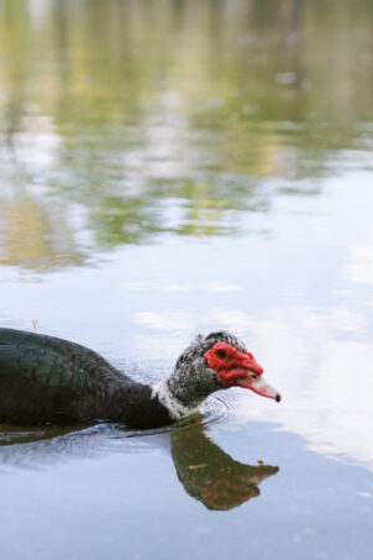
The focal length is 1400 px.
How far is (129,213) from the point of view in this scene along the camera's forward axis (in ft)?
28.6

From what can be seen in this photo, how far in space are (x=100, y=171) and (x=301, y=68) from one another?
7444mm

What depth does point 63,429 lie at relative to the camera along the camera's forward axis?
5.16m

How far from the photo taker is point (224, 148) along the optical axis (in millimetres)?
11260

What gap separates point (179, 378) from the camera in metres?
5.08

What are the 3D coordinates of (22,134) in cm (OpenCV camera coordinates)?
(-138, -123, 1175)

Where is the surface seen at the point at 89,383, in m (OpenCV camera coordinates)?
(-0.35, 0.38, 5.10)

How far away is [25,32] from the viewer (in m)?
21.9

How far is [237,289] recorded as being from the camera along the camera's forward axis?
7004 mm

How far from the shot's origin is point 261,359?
595cm

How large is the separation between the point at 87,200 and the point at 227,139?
289 centimetres

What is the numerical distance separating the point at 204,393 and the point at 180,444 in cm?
22

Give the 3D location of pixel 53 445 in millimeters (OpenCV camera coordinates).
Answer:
(-476, 594, 5016)

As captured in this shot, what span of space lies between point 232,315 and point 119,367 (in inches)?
38.0

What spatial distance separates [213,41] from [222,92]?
599 cm

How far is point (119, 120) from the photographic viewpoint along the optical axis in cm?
1266

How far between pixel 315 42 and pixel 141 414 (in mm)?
16084

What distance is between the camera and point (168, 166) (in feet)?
34.2
